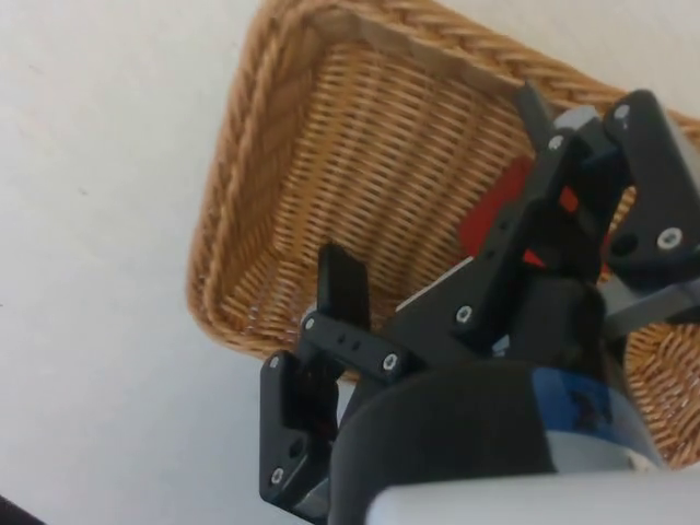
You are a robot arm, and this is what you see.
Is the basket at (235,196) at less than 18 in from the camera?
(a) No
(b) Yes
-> b
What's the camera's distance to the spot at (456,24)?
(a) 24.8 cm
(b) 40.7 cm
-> a
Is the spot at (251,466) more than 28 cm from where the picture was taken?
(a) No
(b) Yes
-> b
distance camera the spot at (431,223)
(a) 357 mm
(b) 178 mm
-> a
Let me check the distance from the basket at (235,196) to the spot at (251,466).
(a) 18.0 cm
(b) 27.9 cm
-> b
